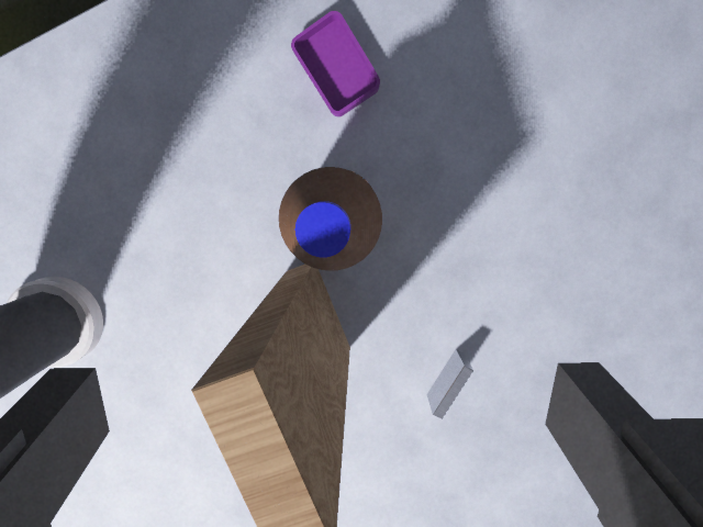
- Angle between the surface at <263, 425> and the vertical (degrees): 90°
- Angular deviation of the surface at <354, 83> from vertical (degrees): 90°
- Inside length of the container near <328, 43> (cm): 6.9cm
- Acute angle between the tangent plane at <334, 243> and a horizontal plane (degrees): 0°
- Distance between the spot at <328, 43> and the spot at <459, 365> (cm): 31.8cm
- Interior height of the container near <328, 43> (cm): 1.6cm
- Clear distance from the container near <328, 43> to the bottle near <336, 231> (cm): 4.7cm
